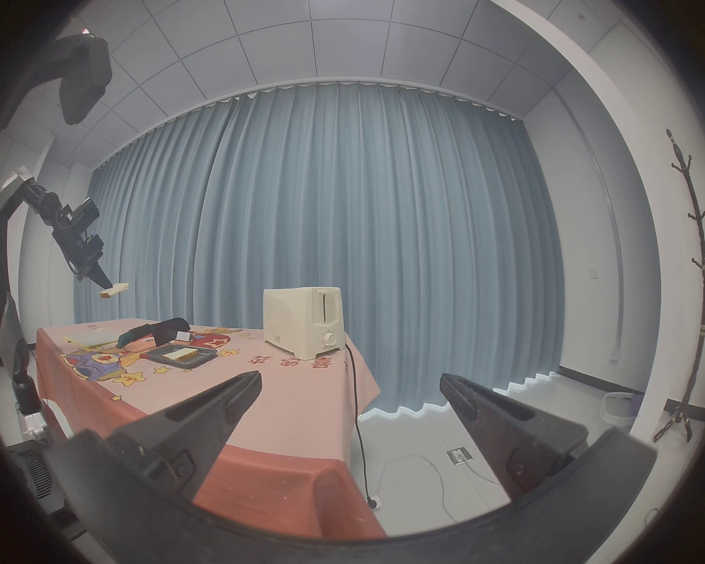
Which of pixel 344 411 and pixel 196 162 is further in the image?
pixel 196 162

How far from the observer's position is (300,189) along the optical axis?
1.239 metres

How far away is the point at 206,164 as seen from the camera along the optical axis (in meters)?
1.216

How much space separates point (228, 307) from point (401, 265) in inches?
49.04

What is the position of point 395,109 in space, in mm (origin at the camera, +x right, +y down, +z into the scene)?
(388, -1536, 1307)

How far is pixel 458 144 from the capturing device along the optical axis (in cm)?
129.1

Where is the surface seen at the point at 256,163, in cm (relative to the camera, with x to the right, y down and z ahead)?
(-73.1, -91.2, 122.6)

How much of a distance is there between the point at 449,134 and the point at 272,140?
1512 mm

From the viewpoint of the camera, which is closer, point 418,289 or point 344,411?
point 344,411

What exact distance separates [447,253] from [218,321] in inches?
66.54

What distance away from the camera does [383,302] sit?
48.24 inches

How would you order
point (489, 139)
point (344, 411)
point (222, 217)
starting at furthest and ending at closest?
1. point (489, 139)
2. point (222, 217)
3. point (344, 411)

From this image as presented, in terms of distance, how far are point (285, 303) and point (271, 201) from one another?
1093 mm

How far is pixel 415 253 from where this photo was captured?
4.108ft

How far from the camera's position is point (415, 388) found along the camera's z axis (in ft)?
3.938

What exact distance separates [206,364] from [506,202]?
203.8 cm

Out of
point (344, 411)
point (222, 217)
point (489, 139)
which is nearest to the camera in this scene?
point (344, 411)

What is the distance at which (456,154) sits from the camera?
1.287 meters

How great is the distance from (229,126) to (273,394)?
2111 mm

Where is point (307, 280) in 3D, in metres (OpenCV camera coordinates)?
(-0.281, -0.013, 1.217)

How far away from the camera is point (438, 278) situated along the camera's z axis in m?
1.243

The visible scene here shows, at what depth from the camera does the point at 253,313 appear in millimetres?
1194
